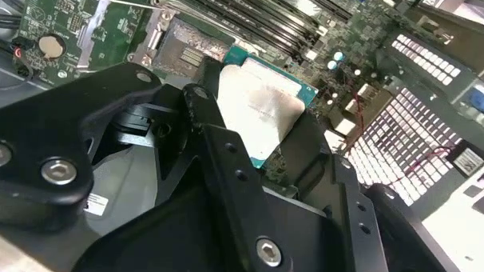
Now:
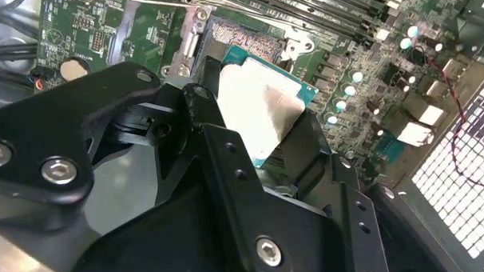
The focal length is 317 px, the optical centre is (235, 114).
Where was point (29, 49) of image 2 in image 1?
[14, 20]
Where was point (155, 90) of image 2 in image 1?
on the gripper
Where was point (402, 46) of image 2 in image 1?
[329, 67]
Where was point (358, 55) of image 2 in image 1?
[294, 69]
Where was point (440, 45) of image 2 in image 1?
[359, 70]
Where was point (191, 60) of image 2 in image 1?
[153, 52]
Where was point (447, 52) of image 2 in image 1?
[367, 77]
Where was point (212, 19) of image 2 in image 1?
[174, 21]
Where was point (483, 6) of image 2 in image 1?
[392, 44]
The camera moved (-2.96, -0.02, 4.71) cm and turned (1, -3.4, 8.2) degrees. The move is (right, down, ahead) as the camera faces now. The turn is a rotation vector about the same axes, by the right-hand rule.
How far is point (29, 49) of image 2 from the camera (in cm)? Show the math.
Same point in image 1: (14, 20)
Lens distortion: small
Corrected for the turn = (14, 20) rotated by (-1, 3.4, -8.2) degrees = (32, 59)
Parallax in y = 59 - 49 = 10 px
Pixels from centre = 59 - 114 = -55 px
Depth = (focal length * move down - pixels from centre * move ahead) / parallax = (317 * (-0.02) - (-55) * 4.71) / 10 = (-6.34 - (-259.05)) / 10 = 252.71 / 10 = 25.3 cm
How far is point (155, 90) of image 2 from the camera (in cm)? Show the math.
Same point in image 1: it moves with the camera, so can't triangulate
Depth by eye ~ 10.4 cm
